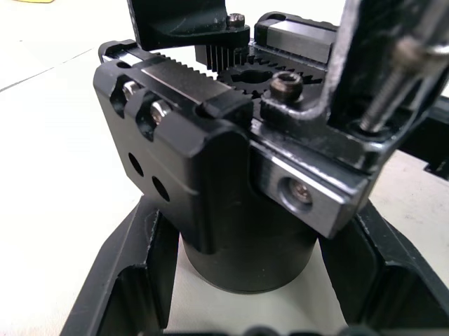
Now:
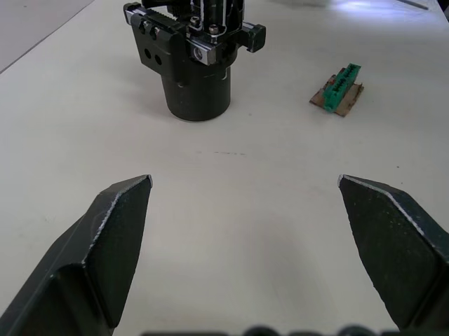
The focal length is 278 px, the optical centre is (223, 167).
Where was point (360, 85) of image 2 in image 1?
out of view
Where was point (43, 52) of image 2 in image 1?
[26, 90]
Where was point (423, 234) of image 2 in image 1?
on the gripper
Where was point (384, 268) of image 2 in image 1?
on the gripper
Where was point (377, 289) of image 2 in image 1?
on the gripper
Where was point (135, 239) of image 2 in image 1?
on the gripper
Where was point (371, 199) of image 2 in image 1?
on the gripper
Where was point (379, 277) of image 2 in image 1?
on the gripper
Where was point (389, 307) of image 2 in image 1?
on the gripper
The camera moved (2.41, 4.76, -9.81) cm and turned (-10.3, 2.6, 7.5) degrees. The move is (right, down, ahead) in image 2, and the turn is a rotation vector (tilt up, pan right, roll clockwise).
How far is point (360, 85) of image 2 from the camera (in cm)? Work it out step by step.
Match in image 1: out of view, so can't triangulate
Estimated depth ≈ 20.6 cm
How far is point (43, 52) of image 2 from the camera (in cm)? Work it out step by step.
Match in image 1: (26, 90)
Lens distortion: small
With the camera's turn undone = (26, 90) rotated by (10.3, -2.6, -7.5) degrees = (-20, 60)
Shift in x = -20 - 43 = -63 px
Pixels from centre = -20 - 223 = -243 px
Depth = (focal length · move right - pixels from centre · move ahead) / shift = (278 · 2.41 - (-243) · (-9.81)) / (-63) = (669.98 - 2383.83) / (-63) = -1713.85 / (-63) = 27.2 cm
